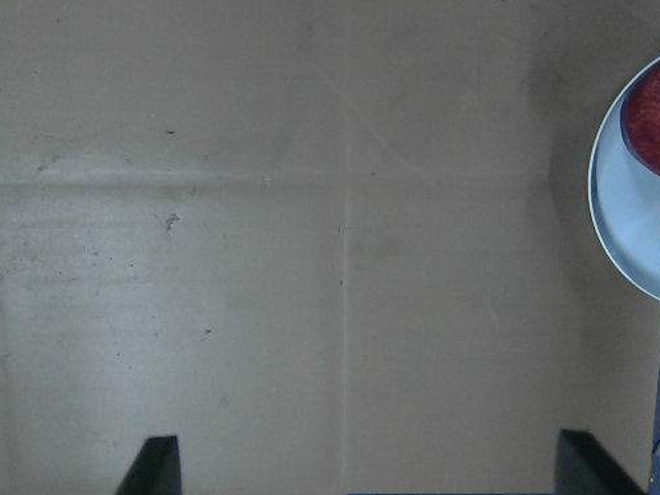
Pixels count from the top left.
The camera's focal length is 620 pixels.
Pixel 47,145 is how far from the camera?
It's roughly 41.4 cm from the lens.

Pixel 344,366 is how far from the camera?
It's roughly 44.5 cm from the lens.

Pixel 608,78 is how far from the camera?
It's roughly 41.0 cm from the lens.

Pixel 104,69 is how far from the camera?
It's roughly 40.6 cm from the lens.

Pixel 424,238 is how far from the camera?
It's roughly 42.9 cm from the lens.

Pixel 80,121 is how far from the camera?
It's roughly 41.1 cm from the lens.

